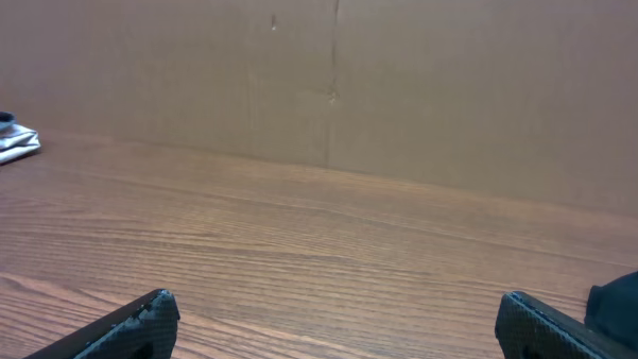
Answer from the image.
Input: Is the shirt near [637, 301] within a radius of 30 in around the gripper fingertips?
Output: yes
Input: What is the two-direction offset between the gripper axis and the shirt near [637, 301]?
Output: right by 11.4 in, down by 6.7 in
